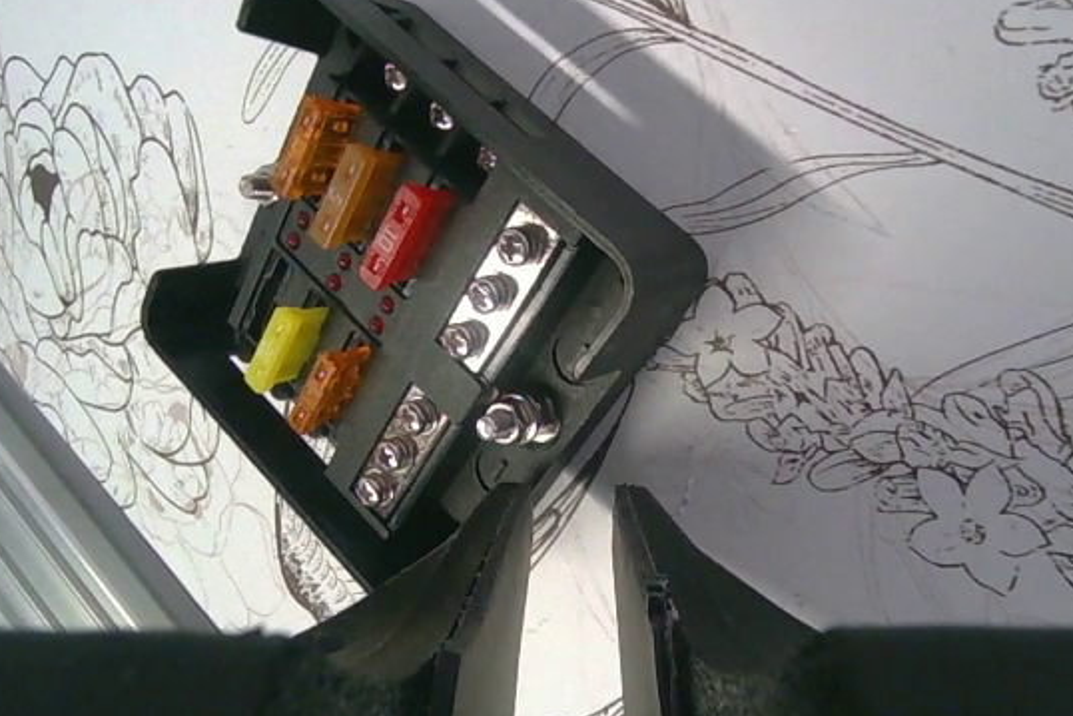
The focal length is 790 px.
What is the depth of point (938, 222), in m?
0.120
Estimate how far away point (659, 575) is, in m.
0.096
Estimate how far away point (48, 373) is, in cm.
25.3
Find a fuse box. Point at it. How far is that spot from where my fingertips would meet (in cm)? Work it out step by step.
Where the fingertips would meet: at (552, 502), depth ~ 14.9 cm
Fuse box: at (477, 284), depth ~ 12.9 cm
Ahead = object depth - fingertip depth = 12.9 - 14.9 = -2.0 cm
Right of the fingertips ~ -1.2 cm
Down from the fingertips ~ -3.8 cm
Straight-line distance = sqrt(ahead**2 + right**2 + down**2) = sqrt((-2.0)**2 + (-1.2)**2 + (-3.8)**2) = 4.5 cm
